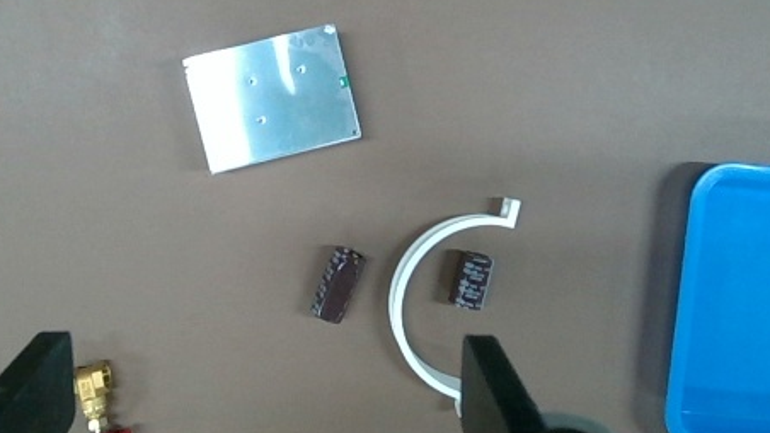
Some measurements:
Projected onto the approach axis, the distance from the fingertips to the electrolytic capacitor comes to 402 mm.
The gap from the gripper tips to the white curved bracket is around 432 mm.
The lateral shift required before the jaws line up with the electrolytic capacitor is 149 mm to the right.
